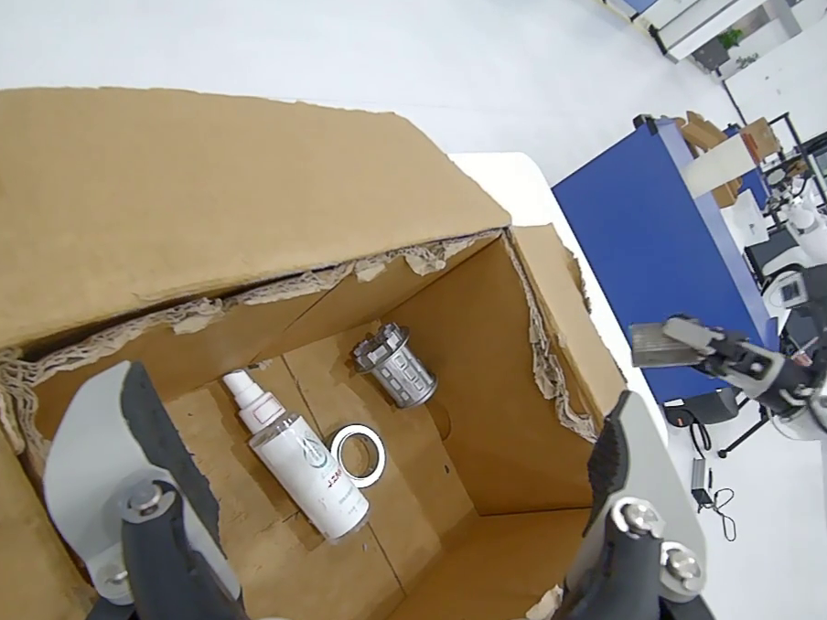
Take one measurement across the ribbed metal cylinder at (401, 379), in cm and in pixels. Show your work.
Actual span ≈ 7.1 cm
Opposite edges: (373, 334), (417, 406)
Span in the image = √((417 − 373)² + (406 − 334)²) = 84 px
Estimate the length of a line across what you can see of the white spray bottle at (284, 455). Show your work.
Actual span ≈ 3.8 cm
Opposite edges: (269, 468), (314, 432)
Span in the image = √((314 − 269)² + (468 − 432)²) = 58 px
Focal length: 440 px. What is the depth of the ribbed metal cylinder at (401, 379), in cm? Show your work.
Depth = focal length × actual span / span in the image = 440 × 7.1 / 84 = 37.2 cm
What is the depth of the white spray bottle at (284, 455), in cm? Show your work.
Depth = focal length × actual span / span in the image = 440 × 3.8 / 58 = 28.8 cm
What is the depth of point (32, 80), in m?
0.91
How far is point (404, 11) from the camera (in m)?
2.08
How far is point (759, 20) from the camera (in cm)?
509.2
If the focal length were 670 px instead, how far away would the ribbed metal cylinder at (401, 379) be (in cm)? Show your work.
Depth = focal length × actual span / span in the image = 670 × 7.1 / 84 = 56.6 cm
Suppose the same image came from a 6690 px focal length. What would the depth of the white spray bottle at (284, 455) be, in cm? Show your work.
Depth = focal length × actual span / span in the image = 6690 × 3.8 / 58 = 438.3 cm
